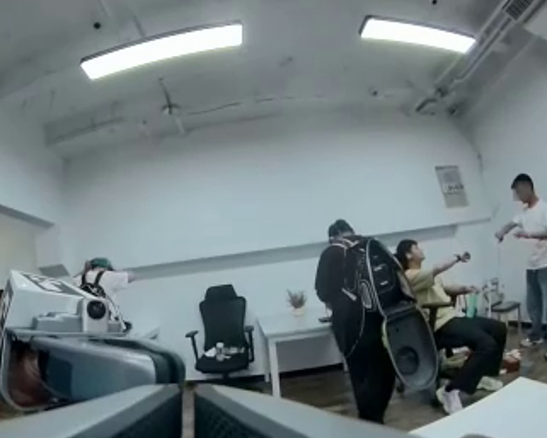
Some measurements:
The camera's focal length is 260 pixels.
distance camera the spot at pixel column 191, row 171 Answer: Roughly 9.3ft.
I'm checking: the spot at pixel column 362, row 138 further than 20ft from the camera? Yes or no? Answer: no
How much farther away does the spot at pixel column 19, row 210 sit than the spot at pixel column 374, row 387? Answer: Approximately 1.0ft.
